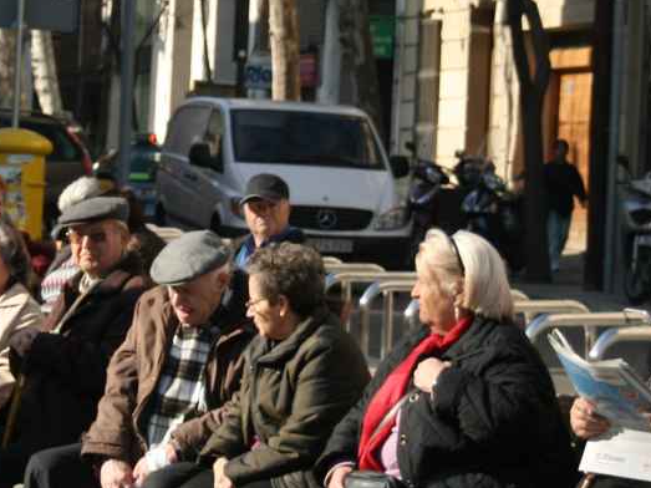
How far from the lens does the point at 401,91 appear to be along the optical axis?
52973mm

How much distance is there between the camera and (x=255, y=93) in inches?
2031

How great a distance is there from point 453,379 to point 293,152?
24.9 metres

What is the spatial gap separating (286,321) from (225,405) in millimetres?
524

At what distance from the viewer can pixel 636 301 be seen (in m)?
30.1

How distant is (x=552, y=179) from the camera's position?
128 feet

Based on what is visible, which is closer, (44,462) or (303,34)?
(44,462)

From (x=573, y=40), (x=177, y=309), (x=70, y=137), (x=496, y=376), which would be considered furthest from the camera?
(x=573, y=40)

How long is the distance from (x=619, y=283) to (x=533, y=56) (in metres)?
5.51

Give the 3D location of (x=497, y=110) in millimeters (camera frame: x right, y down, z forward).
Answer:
(2733, -2132, 48212)

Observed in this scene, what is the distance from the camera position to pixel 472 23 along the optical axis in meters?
48.7

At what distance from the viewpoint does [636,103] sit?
136 ft

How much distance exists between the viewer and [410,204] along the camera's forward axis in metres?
37.9

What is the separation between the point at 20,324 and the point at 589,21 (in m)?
33.5

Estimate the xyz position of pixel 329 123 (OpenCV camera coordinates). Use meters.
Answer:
(0.04, -1.34, 33.75)

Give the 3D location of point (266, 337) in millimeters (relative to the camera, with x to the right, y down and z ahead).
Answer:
(-182, 292, 9411)

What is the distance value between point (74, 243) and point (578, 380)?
10.6 ft

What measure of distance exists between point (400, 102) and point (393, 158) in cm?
1982

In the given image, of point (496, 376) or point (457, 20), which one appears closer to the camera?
point (496, 376)

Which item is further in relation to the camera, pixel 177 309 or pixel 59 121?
pixel 59 121

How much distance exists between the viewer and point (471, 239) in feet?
28.4

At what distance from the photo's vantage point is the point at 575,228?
46465 millimetres

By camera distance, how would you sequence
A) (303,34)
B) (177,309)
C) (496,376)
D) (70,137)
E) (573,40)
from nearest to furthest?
(496,376), (177,309), (70,137), (573,40), (303,34)
